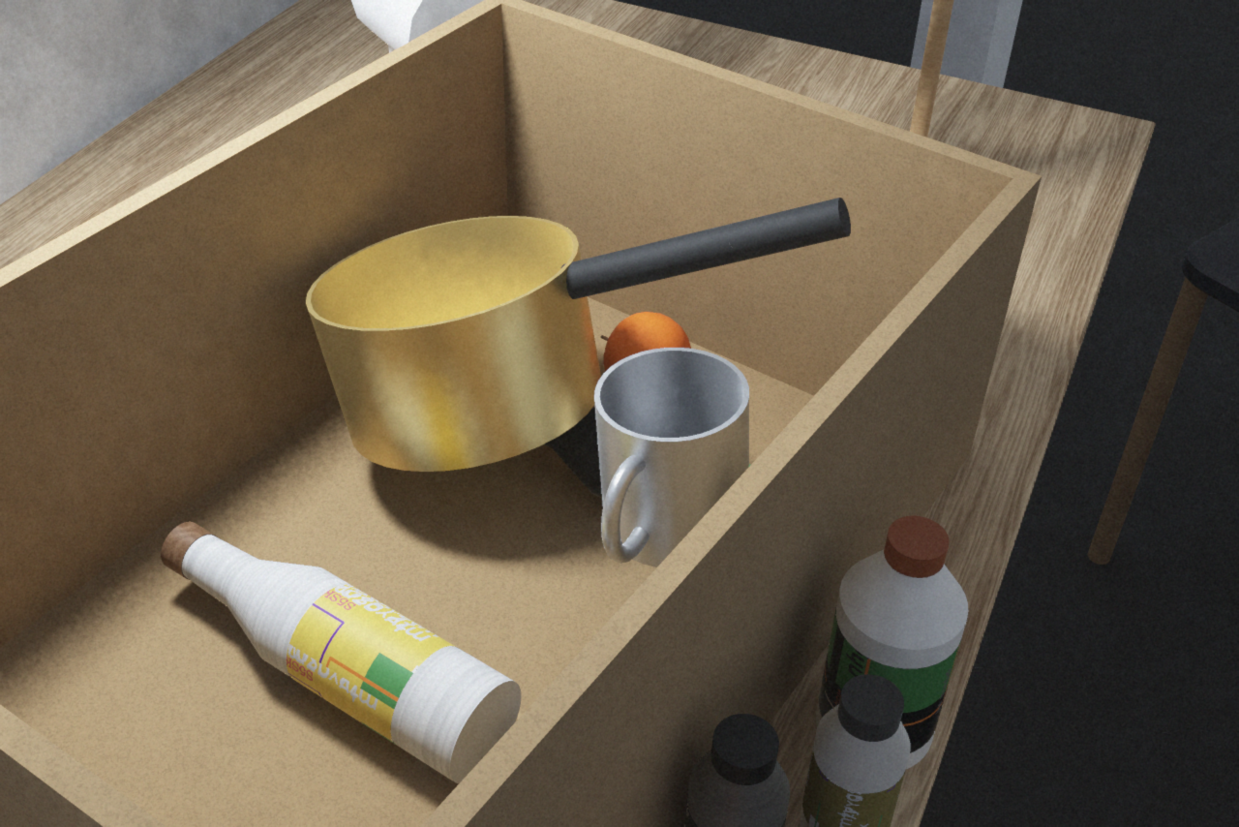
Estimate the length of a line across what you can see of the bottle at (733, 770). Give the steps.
Real size ≈ 4.2 cm
Endpoints: (692, 770), (783, 770)
Apparent size = 783 − 692 = 91 px
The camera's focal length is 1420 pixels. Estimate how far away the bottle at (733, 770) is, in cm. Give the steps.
Depth = focal length × real size / apparent size = 1420 × 4.2 / 91 = 65.5 cm
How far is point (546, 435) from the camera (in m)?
0.850
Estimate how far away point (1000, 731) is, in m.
1.594
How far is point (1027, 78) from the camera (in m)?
2.761
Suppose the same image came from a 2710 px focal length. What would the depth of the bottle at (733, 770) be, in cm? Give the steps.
Depth = focal length × real size / apparent size = 2710 × 4.2 / 91 = 125.1 cm
